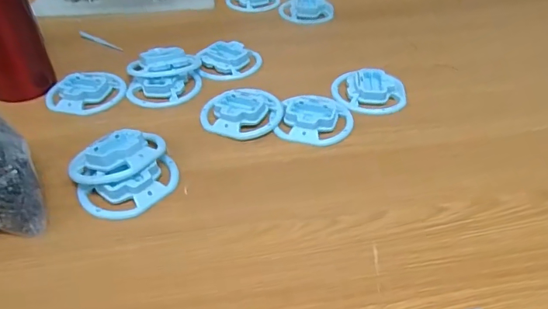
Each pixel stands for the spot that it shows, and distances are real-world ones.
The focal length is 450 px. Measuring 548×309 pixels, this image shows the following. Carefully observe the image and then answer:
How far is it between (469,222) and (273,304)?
0.222 m

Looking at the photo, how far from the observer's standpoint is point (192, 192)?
0.480 meters

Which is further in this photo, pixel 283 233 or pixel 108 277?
pixel 283 233

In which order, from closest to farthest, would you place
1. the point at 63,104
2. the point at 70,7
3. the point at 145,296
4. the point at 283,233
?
the point at 145,296, the point at 283,233, the point at 63,104, the point at 70,7

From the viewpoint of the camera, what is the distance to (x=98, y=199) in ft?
1.532

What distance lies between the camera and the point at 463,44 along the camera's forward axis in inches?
29.76

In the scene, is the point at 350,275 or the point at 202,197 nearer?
the point at 350,275

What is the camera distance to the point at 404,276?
403 mm

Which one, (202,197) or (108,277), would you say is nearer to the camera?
(108,277)

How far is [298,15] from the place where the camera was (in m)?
0.827

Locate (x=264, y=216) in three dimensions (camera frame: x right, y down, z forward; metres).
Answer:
(-0.010, 0.063, 0.456)

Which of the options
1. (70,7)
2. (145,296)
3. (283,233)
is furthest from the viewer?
(70,7)

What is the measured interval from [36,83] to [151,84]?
166 millimetres

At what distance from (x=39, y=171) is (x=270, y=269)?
0.288 m

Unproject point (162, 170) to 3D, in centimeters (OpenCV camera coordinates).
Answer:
(-12.4, 1.8, 49.9)

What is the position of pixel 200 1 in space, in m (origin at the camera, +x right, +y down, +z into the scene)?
(-0.144, -0.302, 0.880)

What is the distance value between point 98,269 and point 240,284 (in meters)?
0.130

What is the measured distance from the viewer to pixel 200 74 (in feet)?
2.178

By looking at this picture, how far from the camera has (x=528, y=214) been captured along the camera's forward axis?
18.11 inches

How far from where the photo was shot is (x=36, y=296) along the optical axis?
38.0 cm

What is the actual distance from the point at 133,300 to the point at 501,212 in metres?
0.372

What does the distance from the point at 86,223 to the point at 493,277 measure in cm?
39.0

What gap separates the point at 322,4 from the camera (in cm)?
83.8
